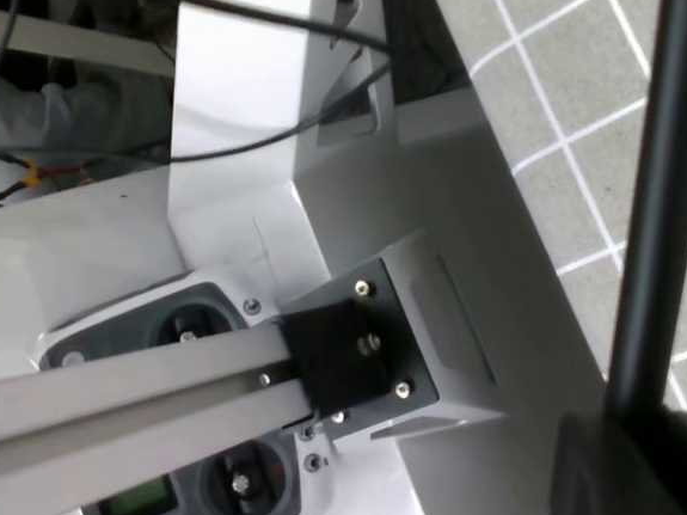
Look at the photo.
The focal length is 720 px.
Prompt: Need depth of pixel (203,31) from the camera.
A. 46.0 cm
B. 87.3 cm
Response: A.

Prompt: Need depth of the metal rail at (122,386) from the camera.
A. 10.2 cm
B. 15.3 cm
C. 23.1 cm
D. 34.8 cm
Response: C.

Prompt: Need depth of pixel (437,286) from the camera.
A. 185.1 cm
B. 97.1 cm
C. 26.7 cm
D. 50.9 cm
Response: D.

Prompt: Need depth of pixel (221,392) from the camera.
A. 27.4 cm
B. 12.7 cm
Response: A.

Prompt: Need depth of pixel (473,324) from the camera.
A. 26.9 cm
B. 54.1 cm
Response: B.

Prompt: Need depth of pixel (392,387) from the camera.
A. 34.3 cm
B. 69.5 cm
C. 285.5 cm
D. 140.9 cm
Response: A.

